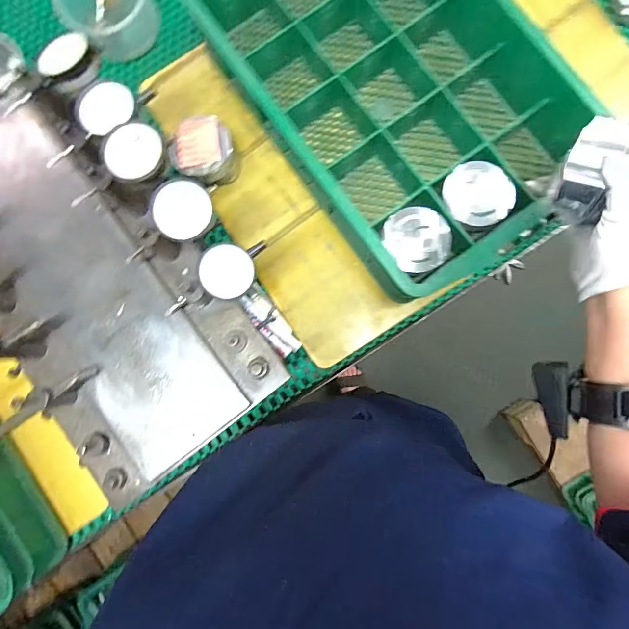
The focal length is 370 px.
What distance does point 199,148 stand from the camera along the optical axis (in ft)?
1.63

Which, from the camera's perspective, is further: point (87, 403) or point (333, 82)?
point (333, 82)

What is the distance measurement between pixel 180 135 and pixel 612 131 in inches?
18.67

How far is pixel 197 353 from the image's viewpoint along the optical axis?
379 millimetres

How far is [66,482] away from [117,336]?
29.0 cm

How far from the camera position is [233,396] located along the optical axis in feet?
1.24

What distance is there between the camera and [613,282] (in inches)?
12.39

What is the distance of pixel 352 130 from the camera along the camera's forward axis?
0.55 metres

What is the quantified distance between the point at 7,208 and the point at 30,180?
0.04 m

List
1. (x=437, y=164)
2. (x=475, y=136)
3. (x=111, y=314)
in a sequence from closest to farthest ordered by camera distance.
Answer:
1. (x=111, y=314)
2. (x=475, y=136)
3. (x=437, y=164)

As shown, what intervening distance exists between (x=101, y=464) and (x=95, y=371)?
9.5 centimetres

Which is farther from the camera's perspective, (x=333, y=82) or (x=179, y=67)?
(x=179, y=67)

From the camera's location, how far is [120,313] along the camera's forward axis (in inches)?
14.92

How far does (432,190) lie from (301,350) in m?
0.27

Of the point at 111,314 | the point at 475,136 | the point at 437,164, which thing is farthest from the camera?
the point at 437,164

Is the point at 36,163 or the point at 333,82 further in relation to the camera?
the point at 333,82

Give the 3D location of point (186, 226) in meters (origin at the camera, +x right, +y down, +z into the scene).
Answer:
(-0.119, -0.082, 0.347)

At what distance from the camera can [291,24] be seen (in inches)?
19.48

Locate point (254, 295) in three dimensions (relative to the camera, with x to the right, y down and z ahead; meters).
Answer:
(-0.084, -0.027, 0.528)

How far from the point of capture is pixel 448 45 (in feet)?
1.83

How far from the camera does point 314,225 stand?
53.6 centimetres

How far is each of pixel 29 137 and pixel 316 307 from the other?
379 mm

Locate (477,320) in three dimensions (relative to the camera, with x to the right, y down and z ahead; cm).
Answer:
(59.4, 2.1, 135.8)
